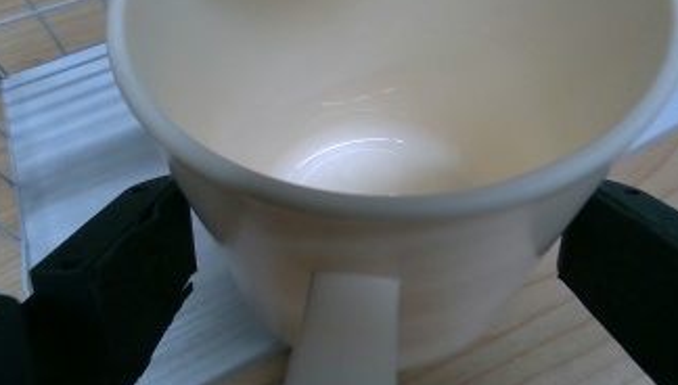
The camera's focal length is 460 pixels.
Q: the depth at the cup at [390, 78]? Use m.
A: 0.130 metres
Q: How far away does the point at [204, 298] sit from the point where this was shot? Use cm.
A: 13.6 centimetres
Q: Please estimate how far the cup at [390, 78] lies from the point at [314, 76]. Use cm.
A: 2.2 centimetres
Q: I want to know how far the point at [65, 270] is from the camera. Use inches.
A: 2.5 inches
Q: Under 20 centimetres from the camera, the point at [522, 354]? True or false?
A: true
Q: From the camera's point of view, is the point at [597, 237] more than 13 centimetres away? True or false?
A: false
